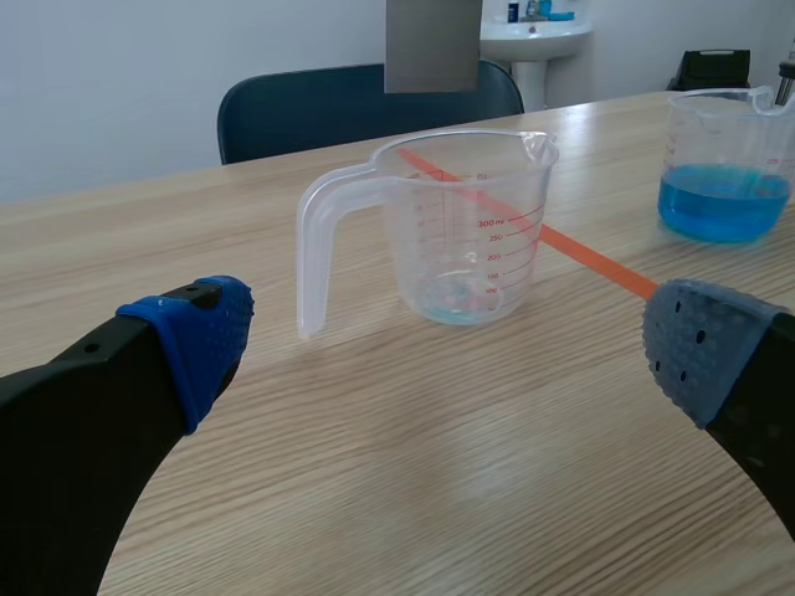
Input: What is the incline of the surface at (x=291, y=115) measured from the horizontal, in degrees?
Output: 54 deg
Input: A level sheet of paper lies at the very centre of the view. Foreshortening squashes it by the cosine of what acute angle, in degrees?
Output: 59 deg
